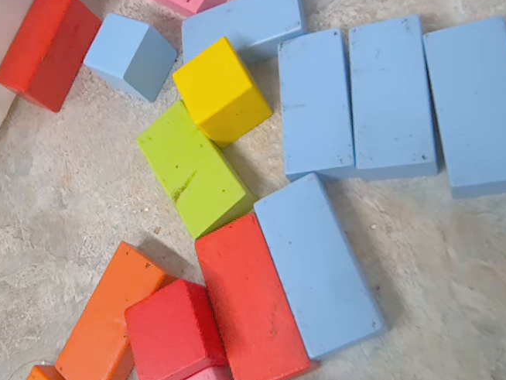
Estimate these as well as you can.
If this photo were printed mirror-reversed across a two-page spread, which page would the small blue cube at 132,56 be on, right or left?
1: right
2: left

1

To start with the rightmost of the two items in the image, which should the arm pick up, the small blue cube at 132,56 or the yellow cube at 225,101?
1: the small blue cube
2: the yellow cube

2

